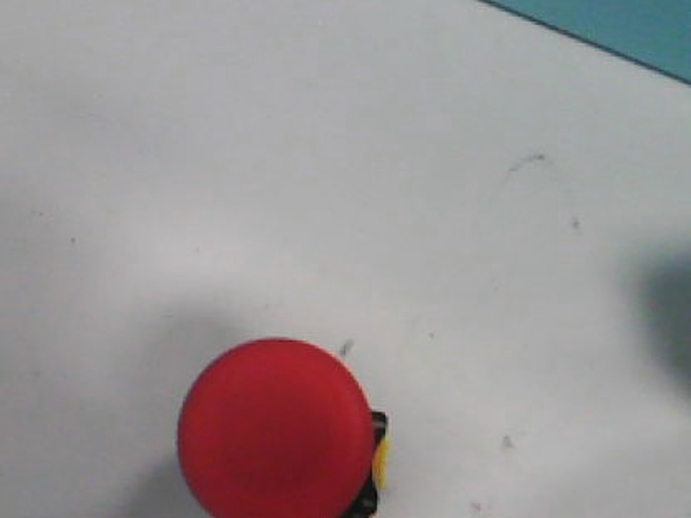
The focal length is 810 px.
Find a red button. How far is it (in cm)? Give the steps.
Pixel: (276, 440)
Edges: (178, 439), (372, 439)
Span in pixels = 372 - 178 = 194 px
Actual span ≈ 3.8 cm
Distance from the camera = focal length * actual span / span in pixels = 810 * 3.8 / 194 = 15.9 cm
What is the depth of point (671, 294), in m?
0.239
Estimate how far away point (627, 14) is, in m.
0.233
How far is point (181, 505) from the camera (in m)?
0.235
